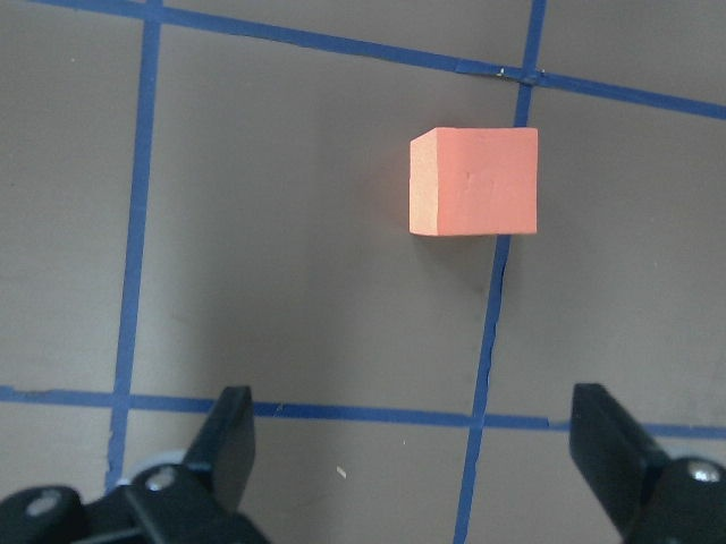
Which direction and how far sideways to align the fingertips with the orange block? right: 4.1 centimeters
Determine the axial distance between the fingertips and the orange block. 15.6 centimeters
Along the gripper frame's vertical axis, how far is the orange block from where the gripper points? up: 5.5 centimeters
